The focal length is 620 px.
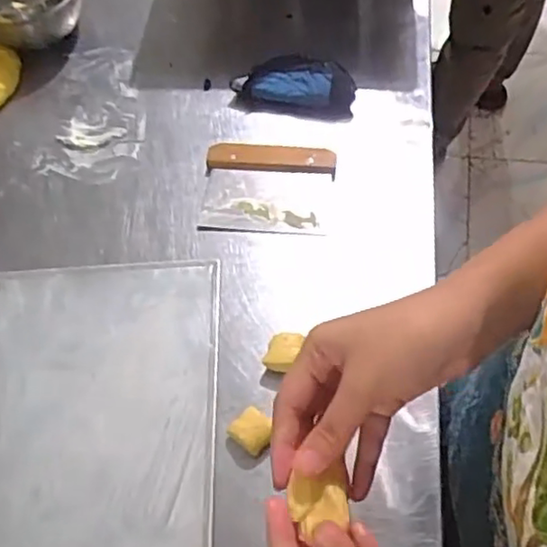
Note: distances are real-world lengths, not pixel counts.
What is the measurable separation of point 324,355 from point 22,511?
34.7 centimetres

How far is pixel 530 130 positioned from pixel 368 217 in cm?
114.5

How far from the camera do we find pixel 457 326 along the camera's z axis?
327 mm

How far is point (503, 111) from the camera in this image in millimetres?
1677

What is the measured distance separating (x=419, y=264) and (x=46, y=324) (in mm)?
392

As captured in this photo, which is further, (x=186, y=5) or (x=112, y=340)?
(x=186, y=5)

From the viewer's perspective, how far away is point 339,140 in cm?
72.6

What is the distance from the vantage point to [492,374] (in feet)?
1.338

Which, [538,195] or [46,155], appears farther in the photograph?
[538,195]

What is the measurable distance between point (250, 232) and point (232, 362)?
0.153 meters

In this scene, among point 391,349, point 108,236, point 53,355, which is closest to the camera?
point 391,349

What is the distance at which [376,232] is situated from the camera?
67.5cm

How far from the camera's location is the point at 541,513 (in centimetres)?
23.3

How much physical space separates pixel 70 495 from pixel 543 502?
0.432 m

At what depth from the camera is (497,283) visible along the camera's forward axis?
0.331 metres

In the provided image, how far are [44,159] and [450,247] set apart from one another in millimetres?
1080

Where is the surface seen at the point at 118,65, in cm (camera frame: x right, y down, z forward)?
(-20.5, -27.6, 81.1)

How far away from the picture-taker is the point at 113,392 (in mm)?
594

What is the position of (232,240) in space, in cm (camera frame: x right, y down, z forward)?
(-4.4, -3.6, 67.3)

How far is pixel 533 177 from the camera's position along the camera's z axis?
5.185ft

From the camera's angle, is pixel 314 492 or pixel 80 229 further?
pixel 80 229

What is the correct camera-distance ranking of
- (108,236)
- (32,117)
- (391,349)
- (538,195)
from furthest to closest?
(538,195) → (32,117) → (108,236) → (391,349)

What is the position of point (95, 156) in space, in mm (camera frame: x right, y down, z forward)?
(-216, -143, 746)
